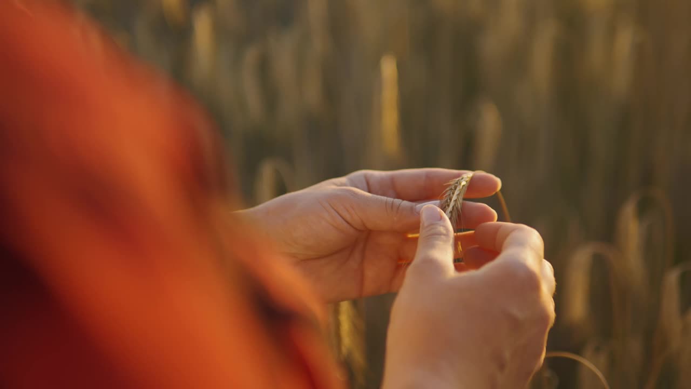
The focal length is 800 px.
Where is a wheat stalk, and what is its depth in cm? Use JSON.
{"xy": [455, 203], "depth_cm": 49.5}
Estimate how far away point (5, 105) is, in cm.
29.1
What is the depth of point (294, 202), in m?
0.56
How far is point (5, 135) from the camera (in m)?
0.29
